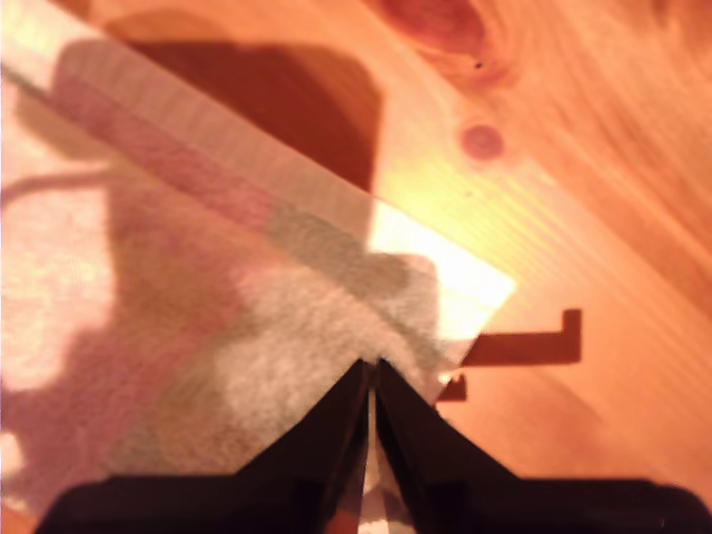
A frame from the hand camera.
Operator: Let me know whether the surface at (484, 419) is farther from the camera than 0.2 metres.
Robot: No.
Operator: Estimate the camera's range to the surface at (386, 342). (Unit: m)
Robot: Approximately 0.156 metres.
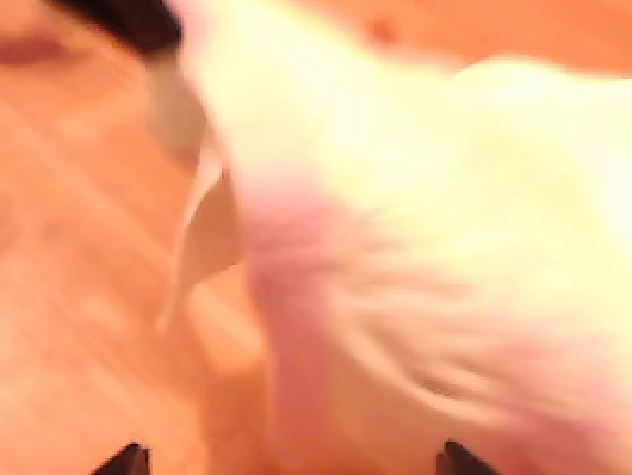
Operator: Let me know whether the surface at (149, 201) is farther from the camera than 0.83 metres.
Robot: No.
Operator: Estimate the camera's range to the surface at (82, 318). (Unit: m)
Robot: Approximately 0.342 metres.
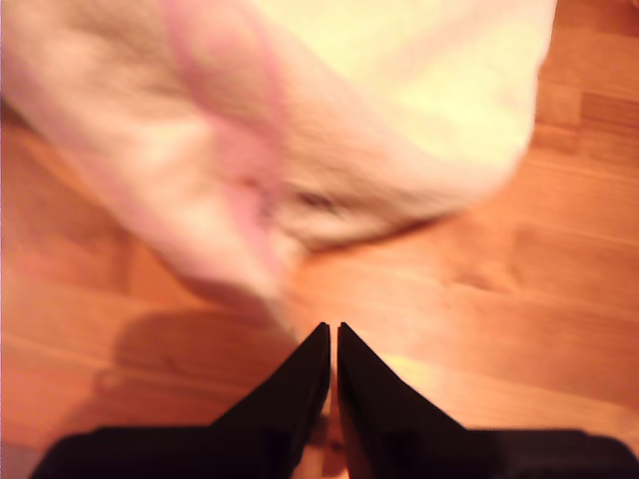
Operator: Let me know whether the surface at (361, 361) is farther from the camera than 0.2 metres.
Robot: No.
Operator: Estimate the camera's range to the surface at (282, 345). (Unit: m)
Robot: Approximately 0.255 metres.
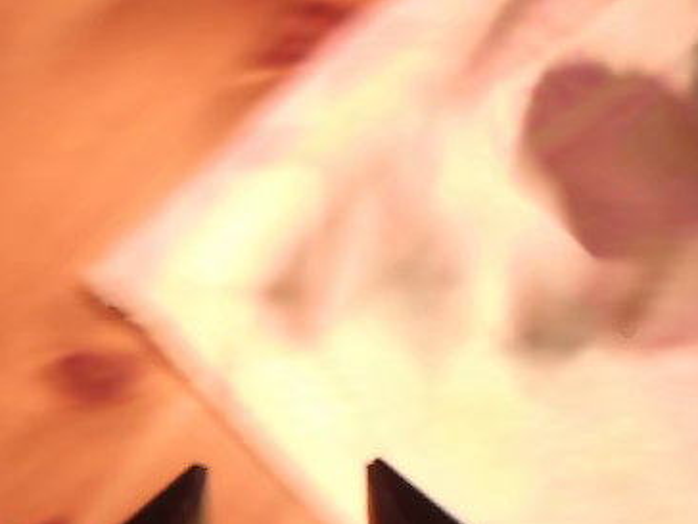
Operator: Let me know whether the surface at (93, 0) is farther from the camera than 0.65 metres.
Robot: No.
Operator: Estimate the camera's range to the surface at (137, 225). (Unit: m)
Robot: Approximately 0.257 metres.
